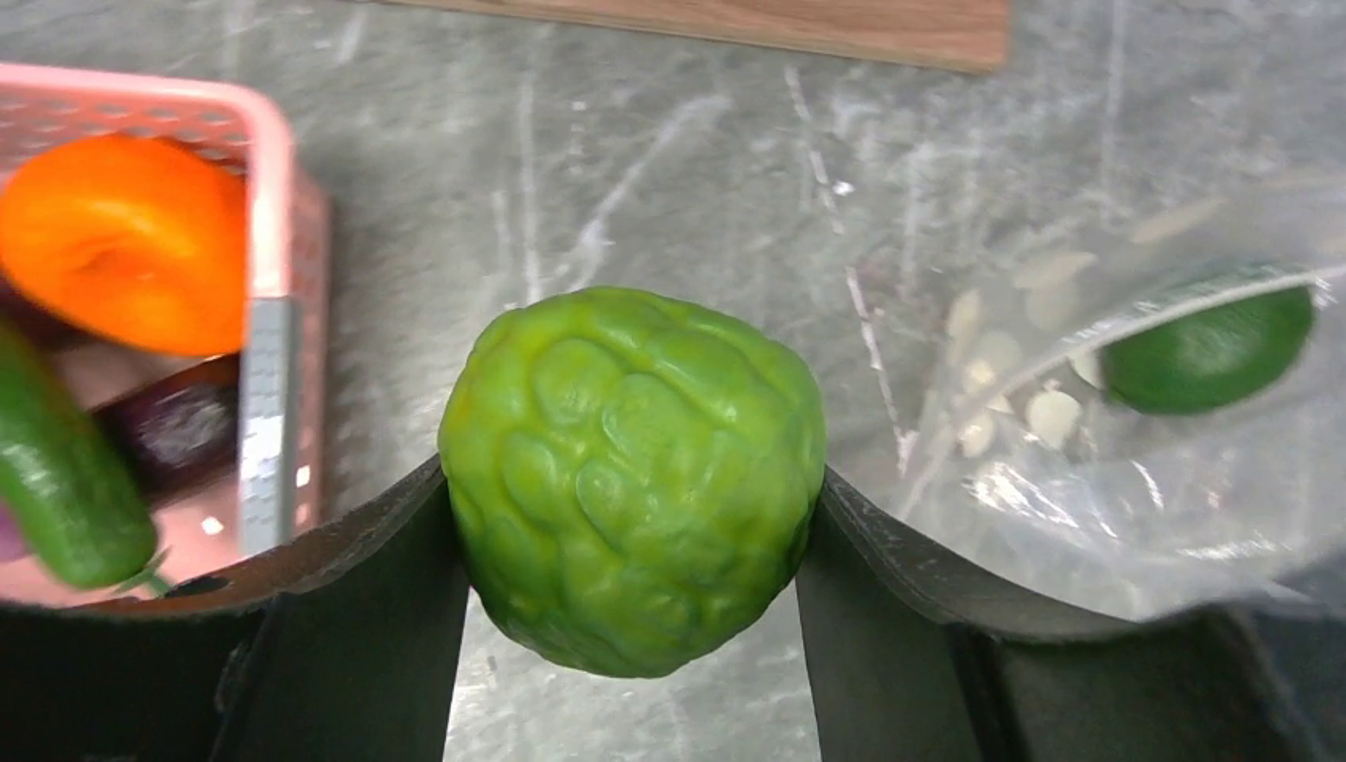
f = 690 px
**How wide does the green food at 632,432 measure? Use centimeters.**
The width of the green food at 632,432 is 6.5 cm.

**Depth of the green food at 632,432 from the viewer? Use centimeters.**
Looking through the camera, the green food at 632,432 is about 10.4 cm away.

